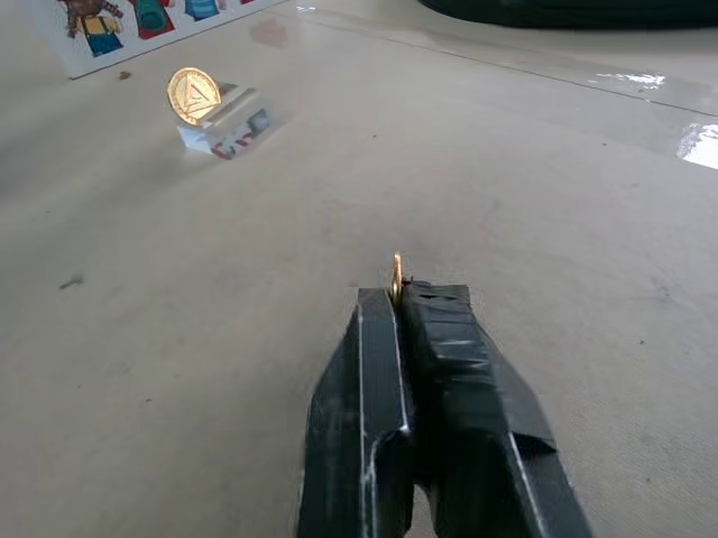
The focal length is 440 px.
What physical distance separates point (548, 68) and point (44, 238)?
0.772 ft

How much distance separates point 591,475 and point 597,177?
107 mm

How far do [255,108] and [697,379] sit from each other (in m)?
0.18

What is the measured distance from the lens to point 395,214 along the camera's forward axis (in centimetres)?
15.4

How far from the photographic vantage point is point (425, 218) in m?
0.15

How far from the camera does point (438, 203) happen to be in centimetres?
15.5

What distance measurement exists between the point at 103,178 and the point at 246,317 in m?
0.11

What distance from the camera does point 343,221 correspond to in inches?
6.10

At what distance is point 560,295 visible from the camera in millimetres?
124

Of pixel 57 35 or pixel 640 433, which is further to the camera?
pixel 57 35

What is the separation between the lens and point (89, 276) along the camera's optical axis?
15.0 cm

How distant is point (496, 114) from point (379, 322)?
0.482 feet

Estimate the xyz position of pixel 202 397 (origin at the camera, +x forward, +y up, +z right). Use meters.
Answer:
(0.113, -0.032, -0.039)

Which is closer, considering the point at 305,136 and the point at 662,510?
the point at 662,510

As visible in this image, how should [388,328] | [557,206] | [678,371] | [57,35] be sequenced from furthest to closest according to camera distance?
[57,35] → [557,206] → [678,371] → [388,328]

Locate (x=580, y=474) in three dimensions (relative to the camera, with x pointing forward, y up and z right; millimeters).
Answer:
(92, -42, 47)

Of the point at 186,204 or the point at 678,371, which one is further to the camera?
the point at 186,204

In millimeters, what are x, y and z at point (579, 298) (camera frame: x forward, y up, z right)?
(123, -8, 62)

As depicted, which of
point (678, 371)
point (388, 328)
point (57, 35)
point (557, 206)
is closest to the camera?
point (388, 328)

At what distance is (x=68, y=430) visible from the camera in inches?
4.38

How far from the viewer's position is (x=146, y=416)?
111mm

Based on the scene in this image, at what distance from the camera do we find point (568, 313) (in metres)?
0.12

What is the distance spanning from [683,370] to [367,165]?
4.76 inches
